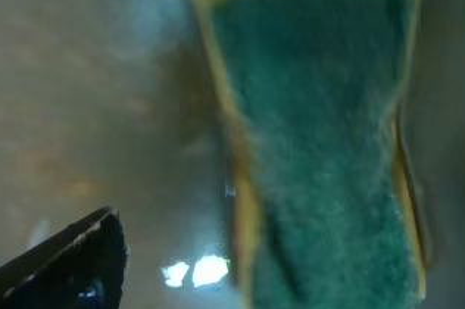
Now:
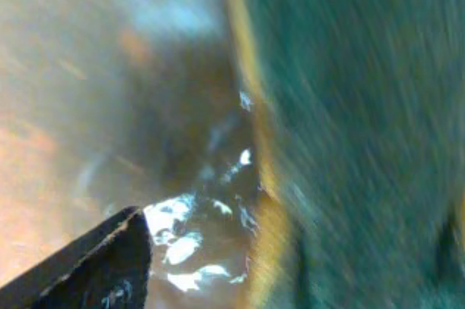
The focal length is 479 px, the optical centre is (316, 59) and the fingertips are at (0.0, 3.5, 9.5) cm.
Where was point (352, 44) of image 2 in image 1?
[290, 75]
